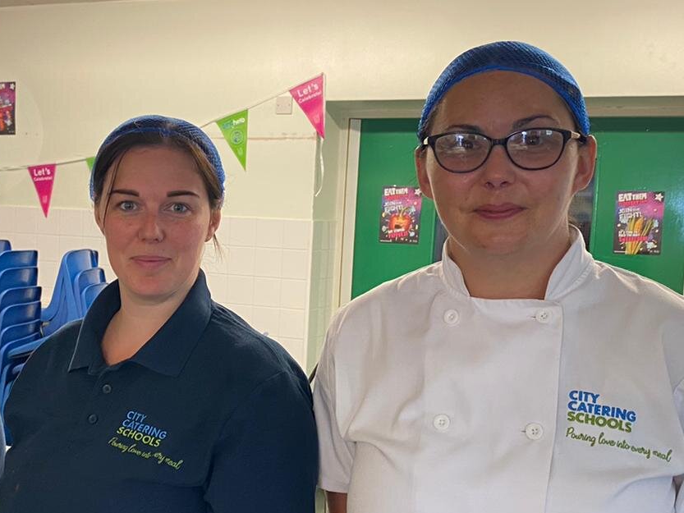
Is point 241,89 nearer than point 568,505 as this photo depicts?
No

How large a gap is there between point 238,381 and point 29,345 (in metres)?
4.03

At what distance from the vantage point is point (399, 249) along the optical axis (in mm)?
6083

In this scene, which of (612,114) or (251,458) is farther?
(612,114)

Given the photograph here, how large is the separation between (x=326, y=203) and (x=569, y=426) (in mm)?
4838

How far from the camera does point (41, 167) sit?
6.44 meters

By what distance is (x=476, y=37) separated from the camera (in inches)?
216

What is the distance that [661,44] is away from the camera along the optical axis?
5.23m

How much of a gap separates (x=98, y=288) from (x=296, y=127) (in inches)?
60.6

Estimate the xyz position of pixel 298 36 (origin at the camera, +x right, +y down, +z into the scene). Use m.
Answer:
(-0.27, -1.31, 5.86)

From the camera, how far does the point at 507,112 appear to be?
132 centimetres

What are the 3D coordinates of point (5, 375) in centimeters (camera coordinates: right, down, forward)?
(-174, 61, 483)

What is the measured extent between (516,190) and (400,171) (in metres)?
4.79

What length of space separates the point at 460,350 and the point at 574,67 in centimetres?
427

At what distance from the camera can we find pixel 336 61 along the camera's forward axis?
5.80m

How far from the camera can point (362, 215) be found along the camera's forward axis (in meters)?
6.13

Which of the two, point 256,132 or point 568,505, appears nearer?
point 568,505

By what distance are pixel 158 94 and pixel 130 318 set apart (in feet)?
16.1

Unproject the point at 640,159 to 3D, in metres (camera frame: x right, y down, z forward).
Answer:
(1.62, -0.52, 5.60)

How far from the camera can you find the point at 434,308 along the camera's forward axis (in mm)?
1390

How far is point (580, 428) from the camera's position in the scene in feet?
4.13
